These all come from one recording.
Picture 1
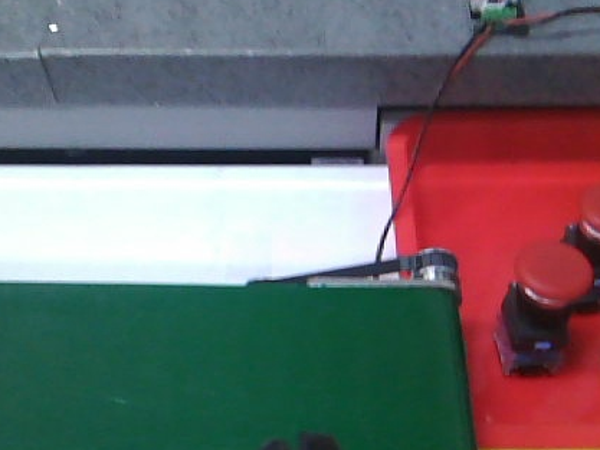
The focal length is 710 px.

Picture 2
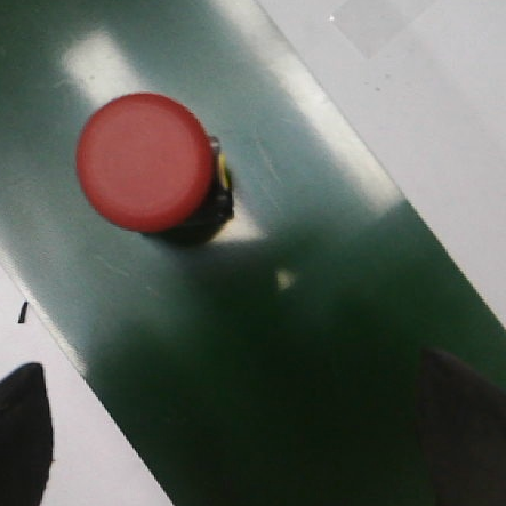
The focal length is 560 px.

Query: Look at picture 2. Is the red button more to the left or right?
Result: left
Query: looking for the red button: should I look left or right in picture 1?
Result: right
